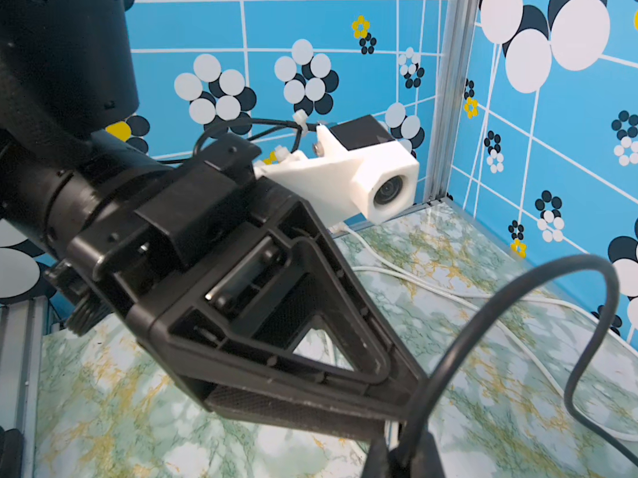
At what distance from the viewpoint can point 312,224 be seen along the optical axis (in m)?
0.14

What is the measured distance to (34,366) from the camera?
0.56 metres

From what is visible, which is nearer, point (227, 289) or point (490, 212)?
point (227, 289)

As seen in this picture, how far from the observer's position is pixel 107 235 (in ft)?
0.41

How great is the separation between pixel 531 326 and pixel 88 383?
605 millimetres

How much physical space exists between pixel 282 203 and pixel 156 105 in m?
0.51

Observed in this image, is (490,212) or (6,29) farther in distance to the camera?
(490,212)

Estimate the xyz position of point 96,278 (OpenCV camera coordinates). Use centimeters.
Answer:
(-6.1, 1.0, 12.2)

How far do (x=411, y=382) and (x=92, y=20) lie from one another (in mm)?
155

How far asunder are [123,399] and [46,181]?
418mm

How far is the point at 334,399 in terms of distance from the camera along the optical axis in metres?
0.12

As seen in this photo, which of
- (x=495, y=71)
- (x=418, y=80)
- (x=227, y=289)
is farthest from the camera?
(x=418, y=80)

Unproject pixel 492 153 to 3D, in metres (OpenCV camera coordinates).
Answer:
(0.328, -0.149, 0.685)

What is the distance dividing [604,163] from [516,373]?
30.7 cm

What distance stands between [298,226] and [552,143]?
0.58 metres

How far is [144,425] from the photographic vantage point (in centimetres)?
48.6

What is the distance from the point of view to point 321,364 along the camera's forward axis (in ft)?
0.41

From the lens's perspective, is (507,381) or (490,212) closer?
(507,381)

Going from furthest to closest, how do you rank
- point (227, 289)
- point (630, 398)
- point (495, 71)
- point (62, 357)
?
point (495, 71), point (62, 357), point (630, 398), point (227, 289)

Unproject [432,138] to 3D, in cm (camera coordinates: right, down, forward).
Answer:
(24.4, -19.8, 78.8)

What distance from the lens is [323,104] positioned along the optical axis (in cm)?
67.4

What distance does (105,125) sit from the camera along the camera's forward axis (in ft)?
0.54

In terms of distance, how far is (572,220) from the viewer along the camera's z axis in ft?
1.85
